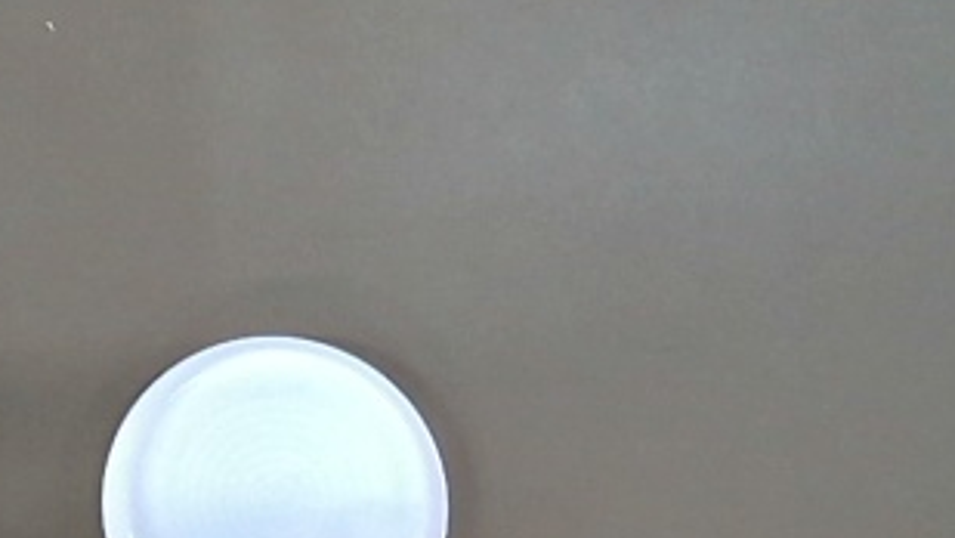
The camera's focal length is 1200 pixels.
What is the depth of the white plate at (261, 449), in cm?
64.6
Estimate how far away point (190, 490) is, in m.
0.650
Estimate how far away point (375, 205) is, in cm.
63.3
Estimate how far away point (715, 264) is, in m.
0.627
